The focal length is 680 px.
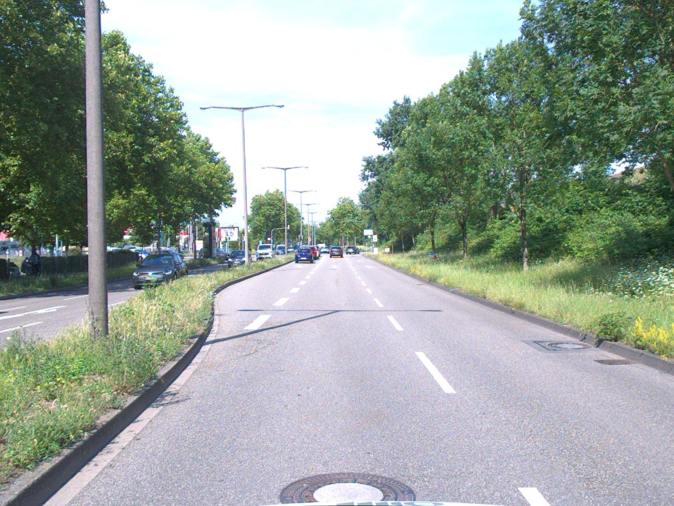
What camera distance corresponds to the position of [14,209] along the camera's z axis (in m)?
42.8

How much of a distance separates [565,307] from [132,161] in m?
31.9

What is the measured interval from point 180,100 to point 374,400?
123 feet

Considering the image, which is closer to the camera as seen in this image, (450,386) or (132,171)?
(450,386)

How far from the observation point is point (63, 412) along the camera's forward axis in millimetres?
5226

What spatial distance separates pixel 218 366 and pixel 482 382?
3402mm

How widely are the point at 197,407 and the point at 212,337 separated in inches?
206

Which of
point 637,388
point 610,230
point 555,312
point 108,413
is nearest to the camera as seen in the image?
point 108,413

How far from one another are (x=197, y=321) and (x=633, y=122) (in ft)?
32.0

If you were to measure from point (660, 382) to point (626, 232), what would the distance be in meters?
18.1

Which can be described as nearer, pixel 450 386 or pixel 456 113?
pixel 450 386

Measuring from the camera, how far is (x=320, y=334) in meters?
12.5

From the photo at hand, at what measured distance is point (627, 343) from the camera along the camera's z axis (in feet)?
34.0

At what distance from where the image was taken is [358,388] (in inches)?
299

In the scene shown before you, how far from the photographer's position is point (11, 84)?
25.4m

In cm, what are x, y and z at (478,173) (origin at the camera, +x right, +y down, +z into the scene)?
(683, -364, 3254)

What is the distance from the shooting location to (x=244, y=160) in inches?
1689

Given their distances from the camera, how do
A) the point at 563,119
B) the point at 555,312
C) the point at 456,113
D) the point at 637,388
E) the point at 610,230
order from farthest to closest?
the point at 456,113
the point at 610,230
the point at 563,119
the point at 555,312
the point at 637,388

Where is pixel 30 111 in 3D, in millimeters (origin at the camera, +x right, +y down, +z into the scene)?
(-13129, -5789, 29505)

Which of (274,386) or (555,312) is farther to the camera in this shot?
(555,312)

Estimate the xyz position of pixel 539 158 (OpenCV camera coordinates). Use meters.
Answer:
(5.27, -2.35, 17.57)

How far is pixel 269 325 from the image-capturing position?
1402 cm

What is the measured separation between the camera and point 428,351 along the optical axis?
10322 millimetres
